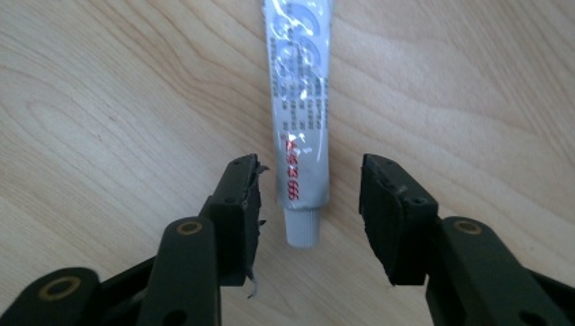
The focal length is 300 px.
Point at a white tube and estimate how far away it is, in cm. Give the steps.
Pixel: (300, 136)
Edges: (273, 124), (327, 124)
Size in the image = 327 - 273 = 54 px
Physical size ≈ 1.9 cm
Depth = focal length * physical size / size in the image = 300 * 1.9 / 54 = 10.6 cm
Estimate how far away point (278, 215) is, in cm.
13.3
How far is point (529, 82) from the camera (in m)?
0.116
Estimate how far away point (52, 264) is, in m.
0.143
